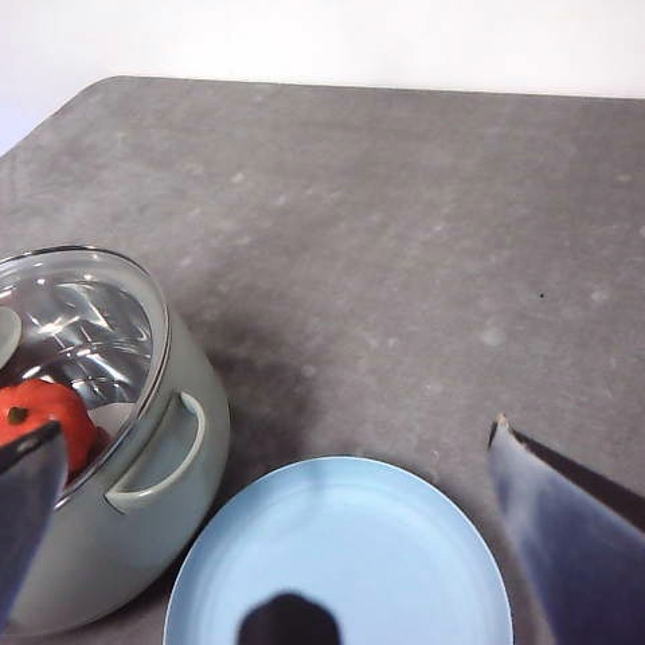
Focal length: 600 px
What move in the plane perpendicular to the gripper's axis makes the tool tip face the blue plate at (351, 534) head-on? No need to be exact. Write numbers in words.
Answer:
two inches right and eight inches down
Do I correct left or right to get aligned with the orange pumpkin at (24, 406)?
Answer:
left
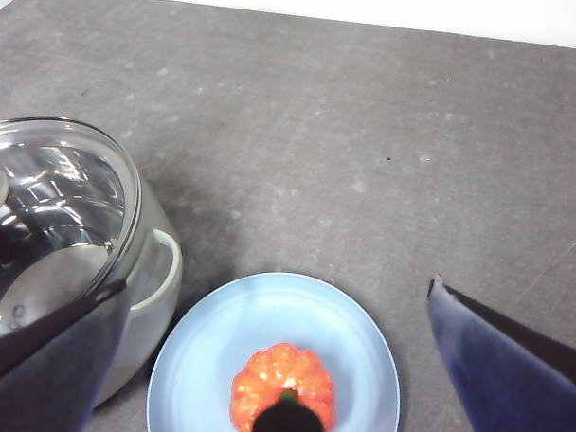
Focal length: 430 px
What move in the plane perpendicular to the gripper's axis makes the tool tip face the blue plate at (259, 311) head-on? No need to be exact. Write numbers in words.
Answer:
one inch left and six inches down
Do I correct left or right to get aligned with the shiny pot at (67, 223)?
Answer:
left
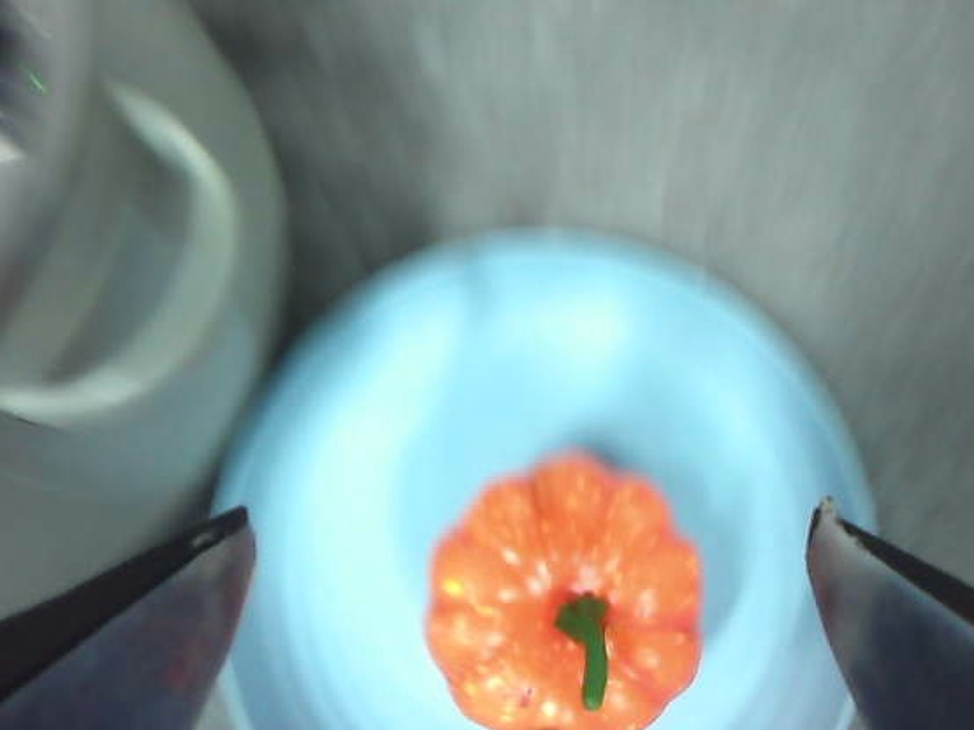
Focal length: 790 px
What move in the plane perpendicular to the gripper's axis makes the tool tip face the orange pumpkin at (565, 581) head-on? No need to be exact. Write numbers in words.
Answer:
zero inches right and two inches down
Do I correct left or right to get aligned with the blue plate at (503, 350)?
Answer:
left
